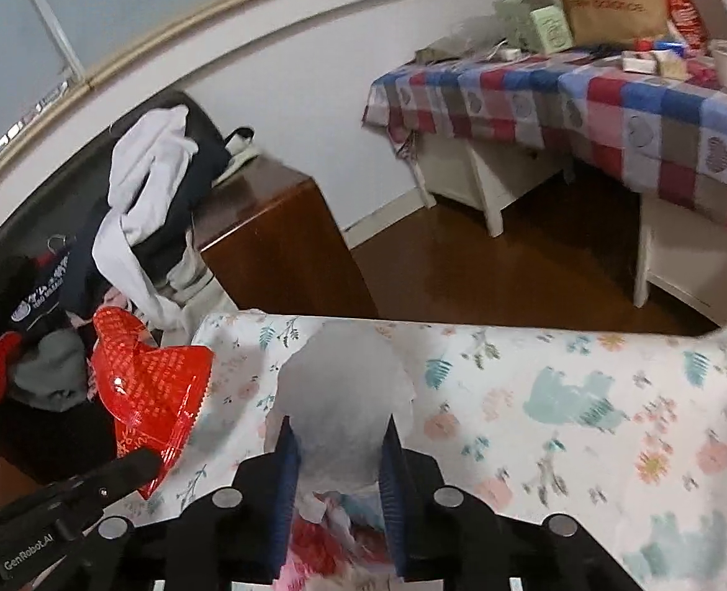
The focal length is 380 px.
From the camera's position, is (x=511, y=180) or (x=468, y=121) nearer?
(x=468, y=121)

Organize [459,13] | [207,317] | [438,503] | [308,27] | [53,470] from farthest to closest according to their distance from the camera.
[459,13] > [308,27] > [53,470] > [207,317] > [438,503]

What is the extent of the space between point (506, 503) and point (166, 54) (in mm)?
1185

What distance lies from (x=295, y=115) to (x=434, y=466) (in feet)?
3.99

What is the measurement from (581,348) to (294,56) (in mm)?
1166

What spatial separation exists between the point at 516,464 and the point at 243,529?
0.17 m

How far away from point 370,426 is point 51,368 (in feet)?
2.64

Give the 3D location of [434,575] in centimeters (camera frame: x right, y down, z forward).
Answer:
(1.5, 5.5, 6.0)

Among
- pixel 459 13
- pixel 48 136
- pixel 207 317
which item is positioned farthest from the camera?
pixel 459 13

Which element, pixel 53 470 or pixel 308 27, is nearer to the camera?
pixel 53 470

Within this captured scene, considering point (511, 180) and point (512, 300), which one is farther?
point (511, 180)

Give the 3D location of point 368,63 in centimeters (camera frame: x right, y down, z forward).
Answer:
(3.0, -78.6, 112.1)

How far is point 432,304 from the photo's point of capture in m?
1.03

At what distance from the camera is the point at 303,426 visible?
0.331 feet

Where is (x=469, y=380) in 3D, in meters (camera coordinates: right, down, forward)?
(0.070, 0.055, 0.243)

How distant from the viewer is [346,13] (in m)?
1.00

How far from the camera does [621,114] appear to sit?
484 mm

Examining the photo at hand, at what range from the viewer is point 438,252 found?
1.20 meters

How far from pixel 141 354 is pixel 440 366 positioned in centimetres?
19.1

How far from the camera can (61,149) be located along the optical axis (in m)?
0.77

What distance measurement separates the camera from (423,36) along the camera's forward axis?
114.8 cm

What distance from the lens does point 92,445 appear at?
0.54m

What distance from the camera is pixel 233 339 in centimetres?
37.8
